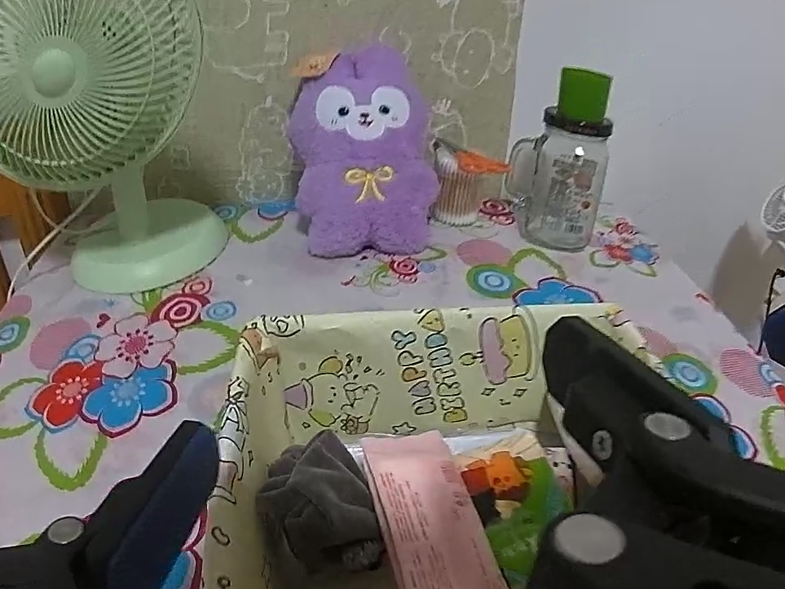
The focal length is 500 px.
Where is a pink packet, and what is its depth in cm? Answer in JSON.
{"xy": [441, 557], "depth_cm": 16.9}
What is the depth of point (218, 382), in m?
0.33
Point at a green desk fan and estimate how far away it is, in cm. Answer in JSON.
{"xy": [79, 30], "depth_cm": 25.3}
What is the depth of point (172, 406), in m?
0.30
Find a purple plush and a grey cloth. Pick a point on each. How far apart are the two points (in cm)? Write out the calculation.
Purple plush: at (368, 185), depth ≈ 45.3 cm
Grey cloth: at (315, 502), depth ≈ 16.9 cm
Offset in the image plane ≈ 17.1 cm
Depth offset = 45.3 − 16.9 = 28.4 cm
Total distance = √(offset in the image plane² + depth offset²) = √(17.1² + 28.4²) = 33.2 cm
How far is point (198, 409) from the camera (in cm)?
30.3
